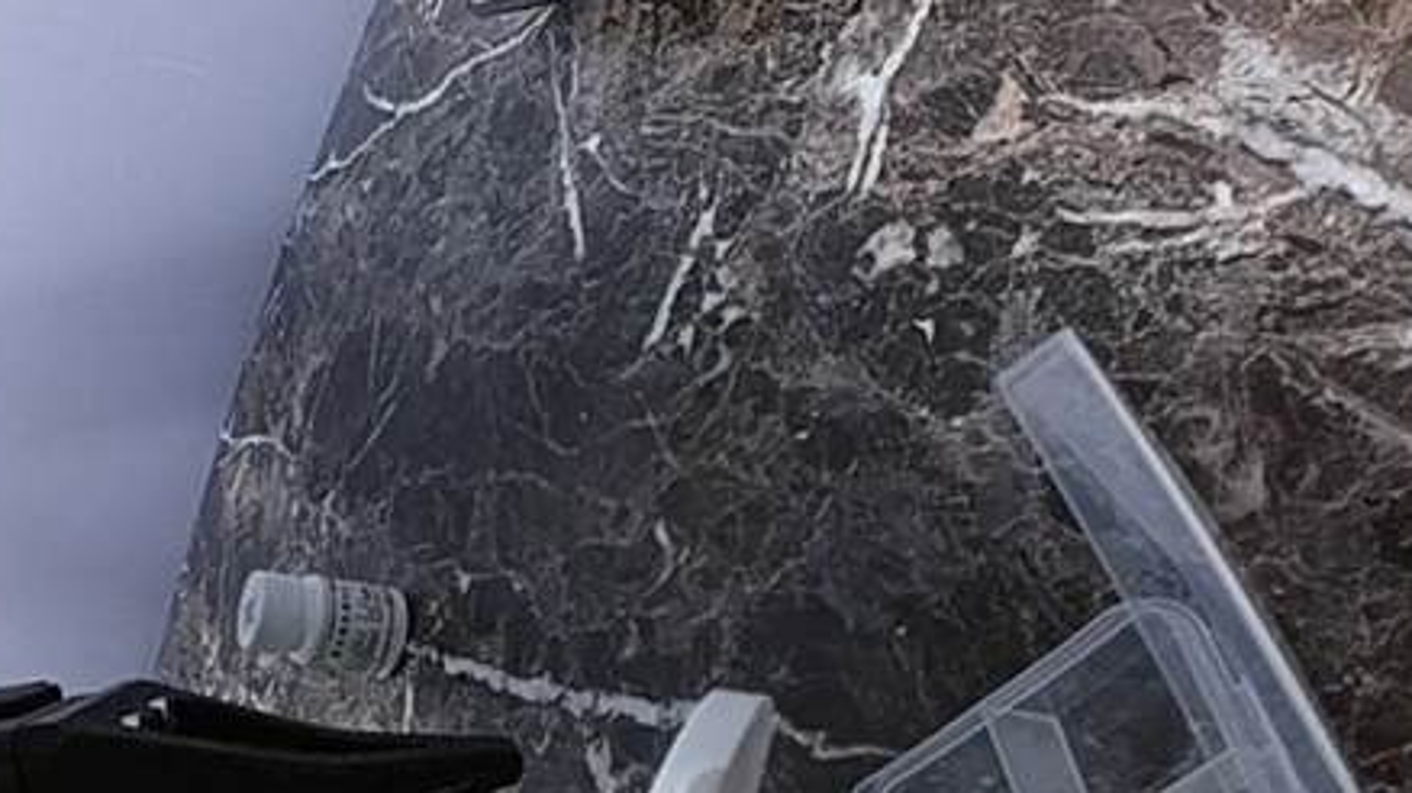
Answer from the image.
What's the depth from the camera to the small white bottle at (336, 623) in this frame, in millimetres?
~333 millimetres.
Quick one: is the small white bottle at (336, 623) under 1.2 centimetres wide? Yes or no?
No.
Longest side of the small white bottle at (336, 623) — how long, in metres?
~0.054 metres.
